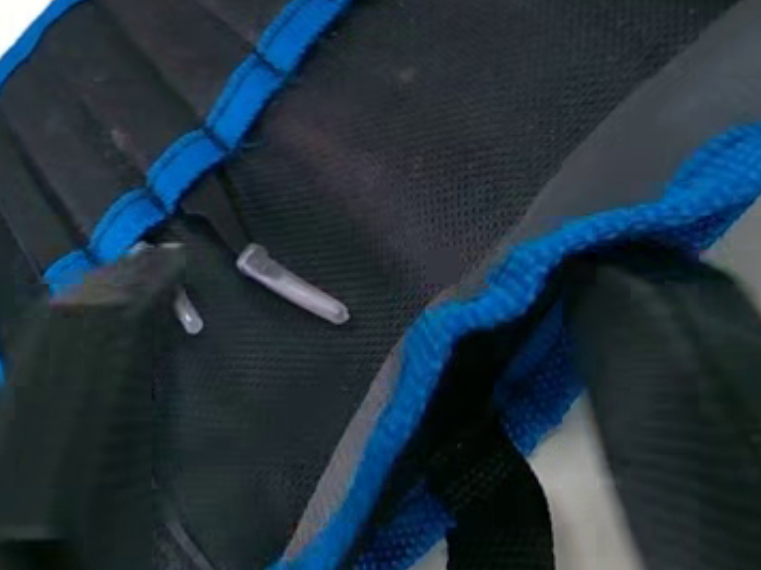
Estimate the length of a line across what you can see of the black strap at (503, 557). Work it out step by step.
Physical size ≈ 1.1 cm
Edge pixels: (450, 562), (552, 553)
Size in pixels = √((552 − 450)² + (562 − 553)²) = 102 px
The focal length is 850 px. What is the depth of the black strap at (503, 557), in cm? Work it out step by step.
Distance = focal length × physical size ÷ size in pixels = 850 × 1.1 ÷ 102 = 9.2 cm
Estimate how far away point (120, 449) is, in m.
0.065
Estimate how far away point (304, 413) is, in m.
0.131
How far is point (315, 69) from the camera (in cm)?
16.1
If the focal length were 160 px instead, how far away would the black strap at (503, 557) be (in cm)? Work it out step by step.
Distance = focal length × physical size ÷ size in pixels = 160 × 1.1 ÷ 102 = 1.7 cm
